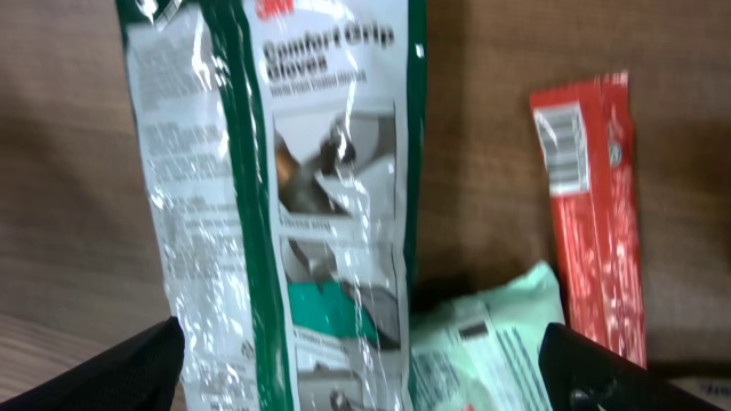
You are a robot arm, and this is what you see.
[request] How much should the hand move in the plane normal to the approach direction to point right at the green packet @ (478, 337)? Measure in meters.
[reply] The alignment correction needed for the green packet @ (478, 337) in the end effector's frame is 0.045 m to the right and 0.034 m down.
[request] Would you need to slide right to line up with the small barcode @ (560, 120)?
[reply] yep
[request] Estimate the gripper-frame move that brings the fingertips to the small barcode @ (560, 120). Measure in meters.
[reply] It's 0.073 m to the right, 0.043 m up and 0.065 m forward in the gripper's frame.
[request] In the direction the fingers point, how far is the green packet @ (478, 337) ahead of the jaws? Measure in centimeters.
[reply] Still 3.6 cm.
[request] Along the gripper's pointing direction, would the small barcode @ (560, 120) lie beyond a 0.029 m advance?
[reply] yep
